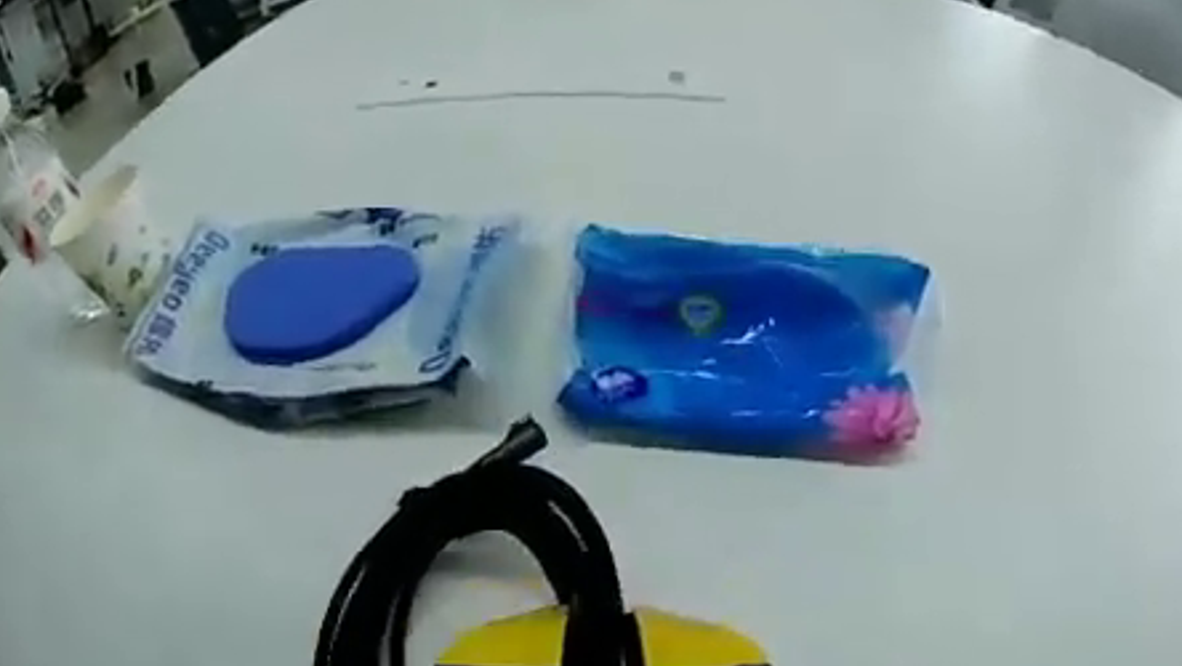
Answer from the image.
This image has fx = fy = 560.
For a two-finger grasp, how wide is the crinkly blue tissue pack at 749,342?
7.4 centimetres, roughly.
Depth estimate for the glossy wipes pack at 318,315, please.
22.7 centimetres, roughly.
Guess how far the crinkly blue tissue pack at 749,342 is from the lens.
That's 19.8 centimetres.
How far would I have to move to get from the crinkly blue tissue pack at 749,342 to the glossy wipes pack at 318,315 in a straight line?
It comes to 18.1 centimetres.
